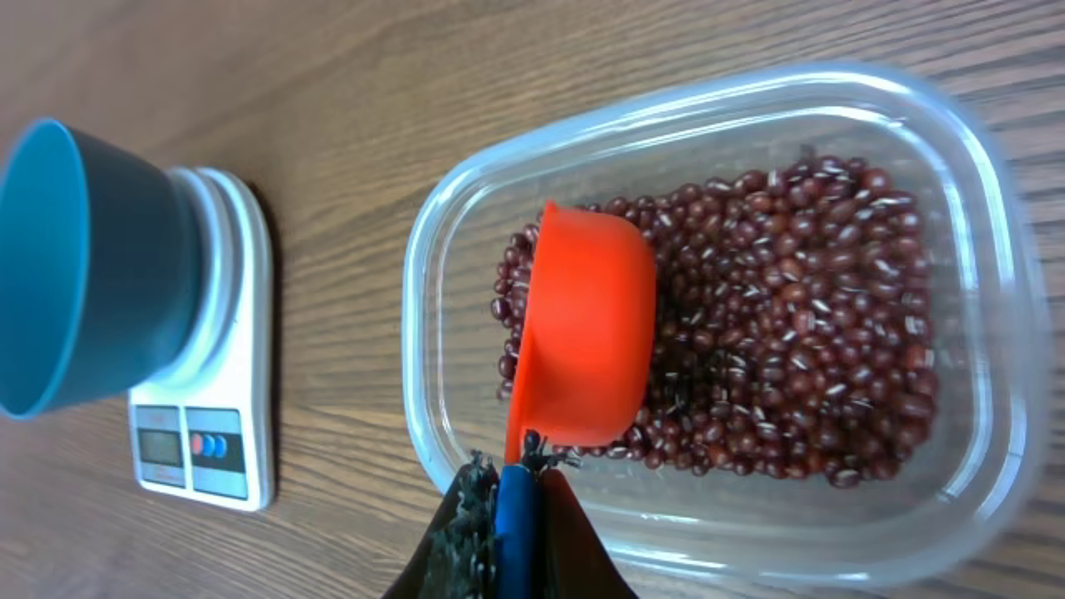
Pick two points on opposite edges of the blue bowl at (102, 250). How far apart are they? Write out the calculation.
Actual span ≈ 13.7 cm
Opposite edges: (100, 142), (100, 396)
Apparent span = 396 − 142 = 254 px
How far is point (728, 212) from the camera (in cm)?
16.6
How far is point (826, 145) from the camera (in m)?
0.14
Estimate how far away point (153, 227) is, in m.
0.29
